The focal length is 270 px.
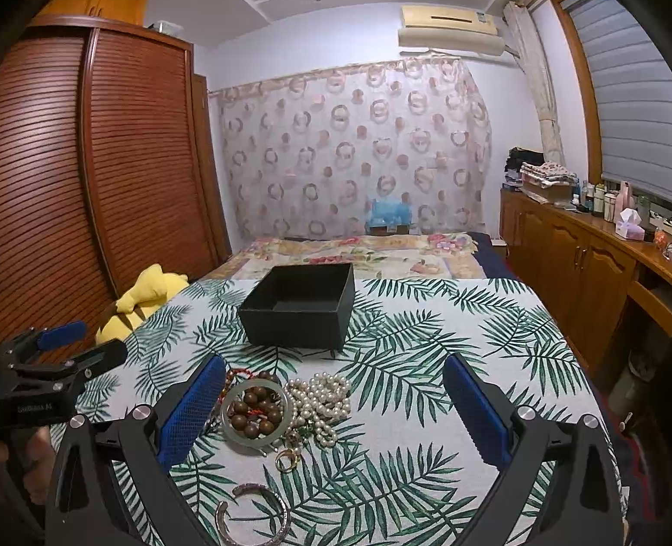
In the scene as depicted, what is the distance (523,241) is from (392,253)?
1.10 metres

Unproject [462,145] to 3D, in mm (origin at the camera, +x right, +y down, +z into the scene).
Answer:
(1007, -1026, 1773)

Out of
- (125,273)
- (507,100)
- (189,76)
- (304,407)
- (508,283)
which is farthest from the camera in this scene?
(507,100)

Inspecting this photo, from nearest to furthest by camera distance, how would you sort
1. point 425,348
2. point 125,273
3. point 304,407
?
point 304,407
point 425,348
point 125,273

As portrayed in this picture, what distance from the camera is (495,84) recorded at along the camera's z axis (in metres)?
1.48

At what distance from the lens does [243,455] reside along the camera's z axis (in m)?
0.19

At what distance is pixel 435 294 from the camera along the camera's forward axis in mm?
389

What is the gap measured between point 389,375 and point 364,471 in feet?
0.37

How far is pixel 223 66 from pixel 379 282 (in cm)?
265.7

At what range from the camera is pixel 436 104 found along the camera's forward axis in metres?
1.70

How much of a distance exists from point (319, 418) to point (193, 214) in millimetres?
1376

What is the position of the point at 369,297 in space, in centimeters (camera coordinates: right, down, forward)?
(5.2, 3.7, 40.7)

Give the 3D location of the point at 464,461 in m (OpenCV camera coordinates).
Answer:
(0.105, 0.150, 0.156)

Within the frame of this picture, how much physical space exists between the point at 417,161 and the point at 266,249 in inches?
54.03

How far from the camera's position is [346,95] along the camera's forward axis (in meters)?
1.81

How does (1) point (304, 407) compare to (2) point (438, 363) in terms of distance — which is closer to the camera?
(1) point (304, 407)

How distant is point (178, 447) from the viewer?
0.200ft

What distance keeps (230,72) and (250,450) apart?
9.081ft

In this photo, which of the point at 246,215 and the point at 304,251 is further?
the point at 246,215

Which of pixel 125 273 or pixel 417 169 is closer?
pixel 125 273

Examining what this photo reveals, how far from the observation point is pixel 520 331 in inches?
10.91

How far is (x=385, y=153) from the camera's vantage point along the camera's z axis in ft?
6.47

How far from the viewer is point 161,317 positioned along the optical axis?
1.390ft
